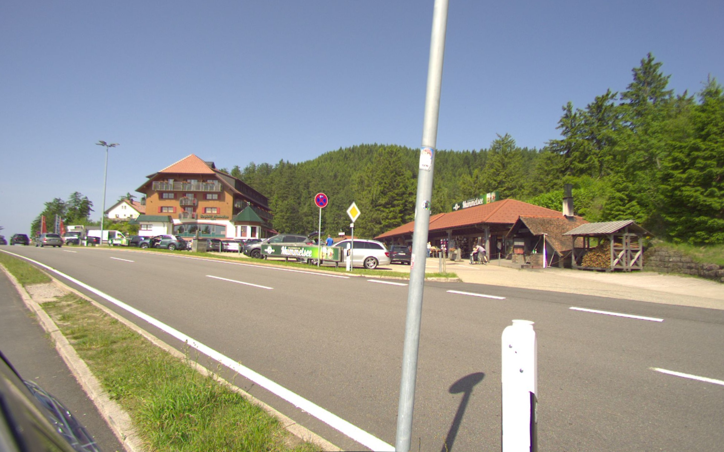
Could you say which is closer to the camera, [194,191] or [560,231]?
[560,231]

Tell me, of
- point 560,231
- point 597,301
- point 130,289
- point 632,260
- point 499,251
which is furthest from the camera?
point 499,251

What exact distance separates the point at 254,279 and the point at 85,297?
4752 mm

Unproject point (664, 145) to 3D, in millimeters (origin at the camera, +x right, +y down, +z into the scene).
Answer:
(19360, -4806, 23642)

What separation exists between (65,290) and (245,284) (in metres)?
4.25

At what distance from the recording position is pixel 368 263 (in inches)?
726

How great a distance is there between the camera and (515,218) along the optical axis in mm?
30926

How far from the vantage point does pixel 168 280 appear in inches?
456

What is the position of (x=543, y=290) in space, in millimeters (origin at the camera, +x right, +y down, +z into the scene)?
(5462, 1877, 10978)

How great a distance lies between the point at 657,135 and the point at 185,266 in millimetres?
29826

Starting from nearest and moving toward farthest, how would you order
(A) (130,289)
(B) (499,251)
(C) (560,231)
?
(A) (130,289) < (C) (560,231) < (B) (499,251)

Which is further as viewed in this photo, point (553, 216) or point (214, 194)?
point (214, 194)

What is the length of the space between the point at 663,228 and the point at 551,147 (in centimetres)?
4507

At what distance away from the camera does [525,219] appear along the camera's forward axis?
2779 centimetres

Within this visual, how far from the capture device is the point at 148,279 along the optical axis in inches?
467

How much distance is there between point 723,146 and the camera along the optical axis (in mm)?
18367

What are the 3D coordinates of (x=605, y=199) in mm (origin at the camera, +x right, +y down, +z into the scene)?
(19645, -1942, 29689)

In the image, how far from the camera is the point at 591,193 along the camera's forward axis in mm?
37557

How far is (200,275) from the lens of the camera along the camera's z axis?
13.0 meters

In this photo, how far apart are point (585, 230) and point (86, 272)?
25379 millimetres

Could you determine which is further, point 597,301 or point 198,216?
point 198,216

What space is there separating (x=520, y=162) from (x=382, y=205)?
2670 centimetres

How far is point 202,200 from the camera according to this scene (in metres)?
79.6
